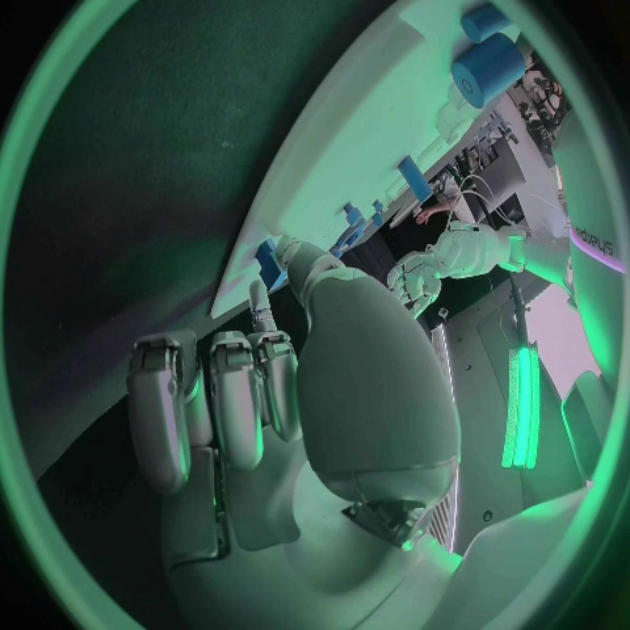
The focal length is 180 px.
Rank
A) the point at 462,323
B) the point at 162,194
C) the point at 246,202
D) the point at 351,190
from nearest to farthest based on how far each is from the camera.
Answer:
1. the point at 162,194
2. the point at 246,202
3. the point at 351,190
4. the point at 462,323

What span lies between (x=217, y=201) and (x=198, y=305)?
89 mm

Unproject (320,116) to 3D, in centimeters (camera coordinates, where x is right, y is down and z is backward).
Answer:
(0.4, -6.3, -5.3)

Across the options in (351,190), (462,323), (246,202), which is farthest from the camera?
(462,323)

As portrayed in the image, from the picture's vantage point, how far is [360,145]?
0.070m

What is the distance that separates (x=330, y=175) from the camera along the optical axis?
7.8 centimetres

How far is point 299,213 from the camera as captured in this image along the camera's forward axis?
90 mm

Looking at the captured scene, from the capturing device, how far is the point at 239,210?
8.4 cm

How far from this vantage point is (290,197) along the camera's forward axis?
7.5cm

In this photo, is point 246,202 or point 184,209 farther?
point 246,202

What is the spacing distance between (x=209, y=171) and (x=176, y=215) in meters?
0.020

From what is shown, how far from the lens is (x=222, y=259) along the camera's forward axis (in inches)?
4.26

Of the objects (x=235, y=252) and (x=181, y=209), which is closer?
(x=181, y=209)

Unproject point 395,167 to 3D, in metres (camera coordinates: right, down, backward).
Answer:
(0.080, -0.111, -0.133)

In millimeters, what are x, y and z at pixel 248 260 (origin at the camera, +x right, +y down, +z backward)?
(-47, -34, -129)

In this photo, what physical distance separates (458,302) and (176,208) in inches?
140.82

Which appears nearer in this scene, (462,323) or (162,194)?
(162,194)

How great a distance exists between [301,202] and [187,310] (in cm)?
10.9

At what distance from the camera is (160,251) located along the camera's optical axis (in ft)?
0.199

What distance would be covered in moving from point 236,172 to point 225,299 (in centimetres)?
10.9

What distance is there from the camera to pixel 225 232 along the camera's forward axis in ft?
0.293

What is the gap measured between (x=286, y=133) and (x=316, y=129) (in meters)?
0.016

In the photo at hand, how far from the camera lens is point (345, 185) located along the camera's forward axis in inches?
4.06
